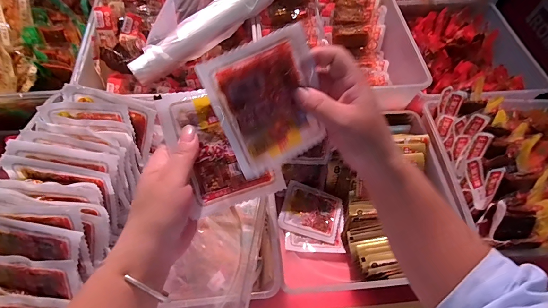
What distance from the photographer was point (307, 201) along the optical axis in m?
0.606

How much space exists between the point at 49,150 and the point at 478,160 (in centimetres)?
56.8

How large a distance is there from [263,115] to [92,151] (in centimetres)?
20.4

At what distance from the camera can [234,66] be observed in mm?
251

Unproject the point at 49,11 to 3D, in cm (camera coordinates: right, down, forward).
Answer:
(-42.1, -26.8, 58.2)

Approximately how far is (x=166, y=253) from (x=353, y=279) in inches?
16.75

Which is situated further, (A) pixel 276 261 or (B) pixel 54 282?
(A) pixel 276 261

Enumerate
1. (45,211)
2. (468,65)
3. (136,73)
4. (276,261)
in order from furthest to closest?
(468,65)
(136,73)
(276,261)
(45,211)

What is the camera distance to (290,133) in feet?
0.950

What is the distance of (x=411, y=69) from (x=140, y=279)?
55.7cm

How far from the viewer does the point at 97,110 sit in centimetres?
38.4

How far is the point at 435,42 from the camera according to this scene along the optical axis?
731 mm

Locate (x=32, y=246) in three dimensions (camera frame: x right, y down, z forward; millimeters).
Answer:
(-237, 91, 304)

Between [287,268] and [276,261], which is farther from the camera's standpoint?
[287,268]

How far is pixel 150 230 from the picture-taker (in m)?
0.227

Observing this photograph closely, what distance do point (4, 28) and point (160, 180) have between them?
50.5 centimetres

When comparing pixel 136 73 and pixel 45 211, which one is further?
pixel 136 73

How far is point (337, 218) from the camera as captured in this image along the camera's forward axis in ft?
1.944

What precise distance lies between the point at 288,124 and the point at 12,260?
0.974 ft

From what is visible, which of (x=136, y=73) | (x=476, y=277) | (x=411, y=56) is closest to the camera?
(x=476, y=277)

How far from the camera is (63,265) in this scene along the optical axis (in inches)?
11.71

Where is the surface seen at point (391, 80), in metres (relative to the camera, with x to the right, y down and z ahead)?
(0.238, -0.150, 0.628)

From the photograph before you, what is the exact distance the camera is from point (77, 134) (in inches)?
13.87
